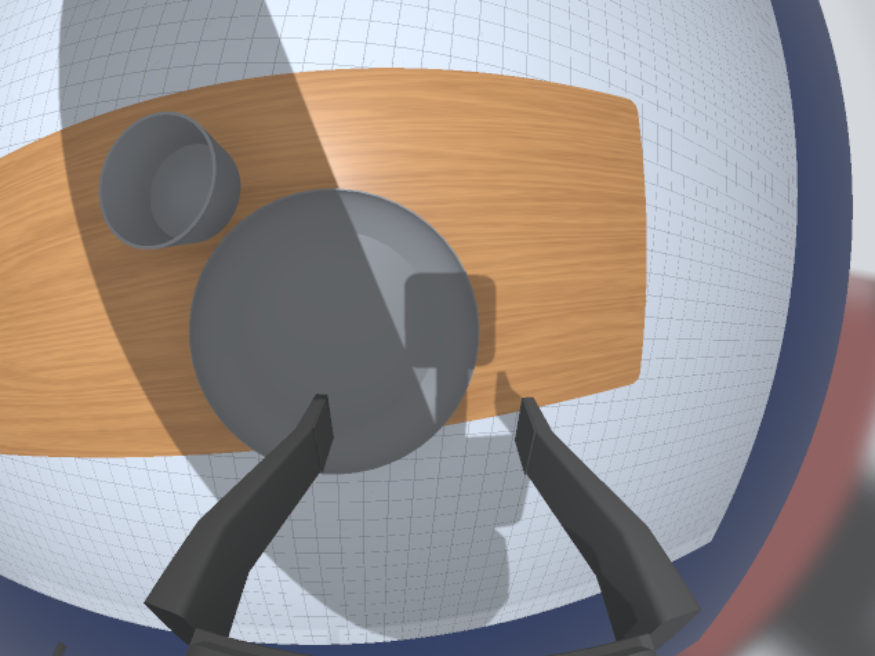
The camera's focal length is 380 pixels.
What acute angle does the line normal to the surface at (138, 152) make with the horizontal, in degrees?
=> 2 deg
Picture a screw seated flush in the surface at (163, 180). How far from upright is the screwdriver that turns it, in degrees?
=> 0 deg
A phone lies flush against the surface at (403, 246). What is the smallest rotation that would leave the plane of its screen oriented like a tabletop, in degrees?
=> 22 deg
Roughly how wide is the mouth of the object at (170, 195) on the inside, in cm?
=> 7 cm
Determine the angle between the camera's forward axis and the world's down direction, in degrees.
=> 19 deg
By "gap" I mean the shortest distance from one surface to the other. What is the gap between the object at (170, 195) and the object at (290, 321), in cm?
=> 1 cm
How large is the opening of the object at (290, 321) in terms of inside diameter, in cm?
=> 18 cm
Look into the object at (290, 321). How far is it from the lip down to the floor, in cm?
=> 2 cm
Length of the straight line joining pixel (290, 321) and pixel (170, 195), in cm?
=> 12 cm
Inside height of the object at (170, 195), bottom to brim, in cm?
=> 6 cm
